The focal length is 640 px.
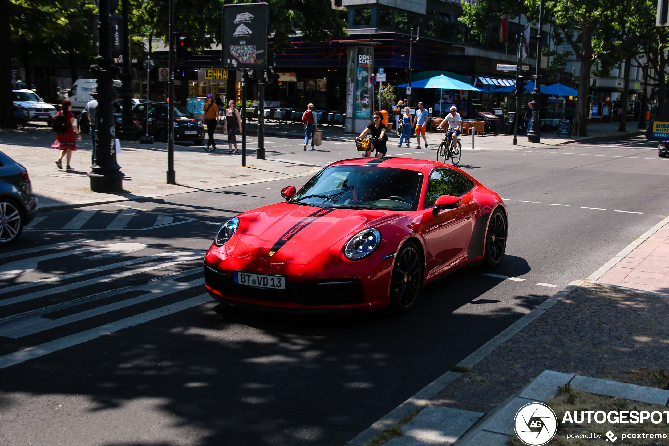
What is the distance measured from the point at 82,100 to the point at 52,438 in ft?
136

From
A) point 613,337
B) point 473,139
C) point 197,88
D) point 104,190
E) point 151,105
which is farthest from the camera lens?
point 197,88

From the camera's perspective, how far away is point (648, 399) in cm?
373

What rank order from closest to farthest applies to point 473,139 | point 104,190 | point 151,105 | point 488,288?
1. point 488,288
2. point 104,190
3. point 151,105
4. point 473,139

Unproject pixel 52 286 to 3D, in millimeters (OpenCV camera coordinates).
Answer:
(-2991, 673, 6749)

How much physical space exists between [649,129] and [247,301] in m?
4.58

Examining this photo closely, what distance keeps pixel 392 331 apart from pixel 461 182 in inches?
106

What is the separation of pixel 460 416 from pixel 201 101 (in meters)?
32.6

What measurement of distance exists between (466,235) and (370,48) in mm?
29542

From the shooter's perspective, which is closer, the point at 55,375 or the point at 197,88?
the point at 55,375

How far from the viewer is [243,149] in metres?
19.2

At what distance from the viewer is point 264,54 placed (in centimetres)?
1865

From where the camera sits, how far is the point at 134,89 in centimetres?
6390

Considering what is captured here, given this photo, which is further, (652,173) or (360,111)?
(360,111)

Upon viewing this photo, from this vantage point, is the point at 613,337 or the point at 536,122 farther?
the point at 536,122

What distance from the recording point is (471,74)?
44690 millimetres

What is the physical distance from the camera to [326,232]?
573 cm

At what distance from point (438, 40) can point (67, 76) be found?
42917mm

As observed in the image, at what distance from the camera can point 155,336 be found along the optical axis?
529 cm

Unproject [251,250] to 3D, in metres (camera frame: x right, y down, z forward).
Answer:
(-0.73, 0.24, 5.62)

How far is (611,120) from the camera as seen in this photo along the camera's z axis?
229 feet

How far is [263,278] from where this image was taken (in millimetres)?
5396

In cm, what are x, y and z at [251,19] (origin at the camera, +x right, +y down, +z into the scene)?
(-244, -598, 1870)
